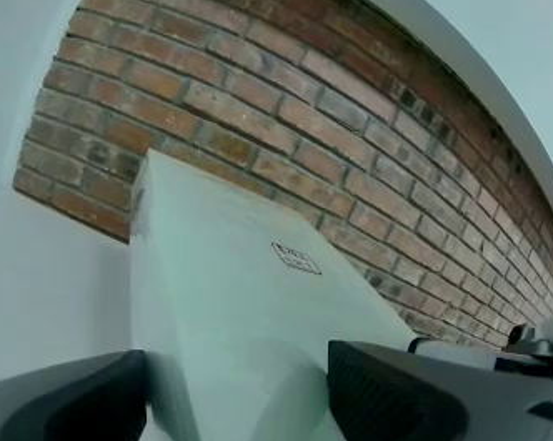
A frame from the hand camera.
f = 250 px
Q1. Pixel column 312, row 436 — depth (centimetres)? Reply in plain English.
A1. About 7.7 cm.

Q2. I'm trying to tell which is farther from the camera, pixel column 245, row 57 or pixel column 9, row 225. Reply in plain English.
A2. Pixel column 245, row 57 is further.

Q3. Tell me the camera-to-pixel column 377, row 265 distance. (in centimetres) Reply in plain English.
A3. I'd say 59.9 cm.

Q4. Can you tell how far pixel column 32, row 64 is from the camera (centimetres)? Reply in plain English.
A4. The camera is 29.5 cm from pixel column 32, row 64.

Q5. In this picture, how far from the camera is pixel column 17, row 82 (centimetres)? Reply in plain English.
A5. I'd say 28.2 cm.

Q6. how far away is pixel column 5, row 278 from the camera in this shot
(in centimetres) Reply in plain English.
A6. It's roughly 21.0 cm from the lens.

